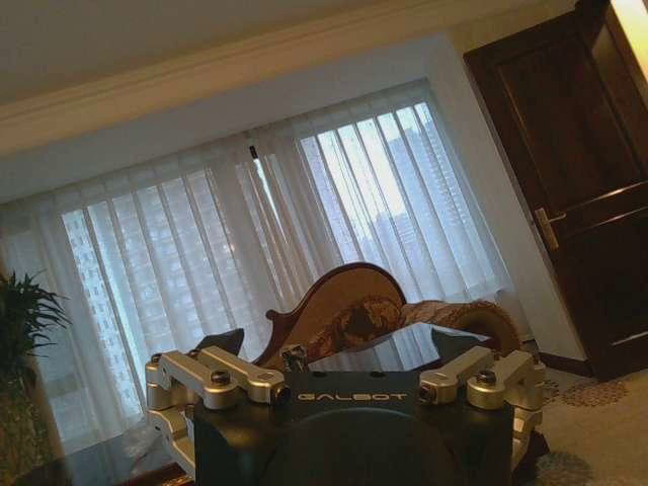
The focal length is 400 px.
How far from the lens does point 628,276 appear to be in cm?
205.5

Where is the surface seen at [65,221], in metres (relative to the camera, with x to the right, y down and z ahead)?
(-1.857, -0.174, 2.850)

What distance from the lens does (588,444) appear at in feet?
5.40

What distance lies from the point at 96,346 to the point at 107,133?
153.0cm

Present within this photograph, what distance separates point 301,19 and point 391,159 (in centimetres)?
129.6

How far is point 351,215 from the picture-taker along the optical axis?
3.04 metres

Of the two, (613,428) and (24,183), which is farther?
(24,183)

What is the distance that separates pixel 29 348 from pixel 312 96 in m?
2.25

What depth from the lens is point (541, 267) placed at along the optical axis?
2.21 metres

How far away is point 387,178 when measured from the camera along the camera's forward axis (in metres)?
3.10

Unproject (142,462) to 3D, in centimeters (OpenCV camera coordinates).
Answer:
(-34.8, 42.5, 76.4)

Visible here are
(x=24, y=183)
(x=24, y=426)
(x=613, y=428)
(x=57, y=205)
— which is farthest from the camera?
(x=57, y=205)

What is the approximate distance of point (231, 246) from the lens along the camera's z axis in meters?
2.94

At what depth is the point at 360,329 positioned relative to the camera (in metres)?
2.09

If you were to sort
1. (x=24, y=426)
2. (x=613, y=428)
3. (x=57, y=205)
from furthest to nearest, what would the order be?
(x=57, y=205) > (x=24, y=426) > (x=613, y=428)

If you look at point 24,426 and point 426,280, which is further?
point 426,280

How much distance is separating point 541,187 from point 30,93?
2.72m

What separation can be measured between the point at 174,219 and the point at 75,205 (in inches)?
28.42

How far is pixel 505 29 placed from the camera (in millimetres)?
2324

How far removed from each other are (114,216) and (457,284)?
261.5 centimetres

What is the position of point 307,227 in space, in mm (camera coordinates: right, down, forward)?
(-99, -136, 3016)

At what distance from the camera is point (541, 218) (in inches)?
82.69

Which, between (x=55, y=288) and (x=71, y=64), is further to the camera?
(x=55, y=288)
